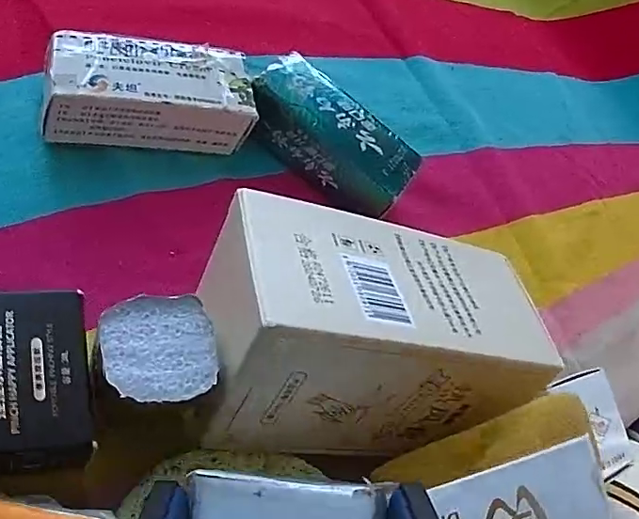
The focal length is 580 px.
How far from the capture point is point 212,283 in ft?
0.47

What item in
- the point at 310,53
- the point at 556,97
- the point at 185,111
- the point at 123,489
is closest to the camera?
the point at 123,489

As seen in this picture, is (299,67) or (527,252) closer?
(299,67)

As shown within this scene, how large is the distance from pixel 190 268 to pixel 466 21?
29.1 centimetres

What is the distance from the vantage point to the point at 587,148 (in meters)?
0.37

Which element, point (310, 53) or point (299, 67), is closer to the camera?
point (299, 67)

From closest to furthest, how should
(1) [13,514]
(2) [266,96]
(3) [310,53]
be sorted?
1. (1) [13,514]
2. (2) [266,96]
3. (3) [310,53]

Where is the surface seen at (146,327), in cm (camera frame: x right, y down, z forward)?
(-3.8, 1.5, 12.5)

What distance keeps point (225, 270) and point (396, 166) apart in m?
0.10

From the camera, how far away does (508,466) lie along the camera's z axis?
0.12 metres

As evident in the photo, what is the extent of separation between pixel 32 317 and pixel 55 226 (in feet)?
0.20

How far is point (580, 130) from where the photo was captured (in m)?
0.38

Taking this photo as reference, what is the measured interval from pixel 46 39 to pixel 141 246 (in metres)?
0.10

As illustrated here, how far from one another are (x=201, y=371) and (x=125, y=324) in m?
0.02

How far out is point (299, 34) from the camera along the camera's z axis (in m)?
0.28

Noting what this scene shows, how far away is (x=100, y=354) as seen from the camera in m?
0.12

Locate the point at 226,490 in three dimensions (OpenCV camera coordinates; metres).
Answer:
(-0.018, 0.046, 0.108)

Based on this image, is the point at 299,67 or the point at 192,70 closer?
the point at 192,70

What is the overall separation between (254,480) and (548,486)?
0.225 feet

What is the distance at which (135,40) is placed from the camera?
188mm

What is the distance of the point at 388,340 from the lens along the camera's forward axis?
13.0 centimetres

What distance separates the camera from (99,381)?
118mm

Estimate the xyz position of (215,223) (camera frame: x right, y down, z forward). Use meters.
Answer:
(-0.036, -0.013, 0.200)
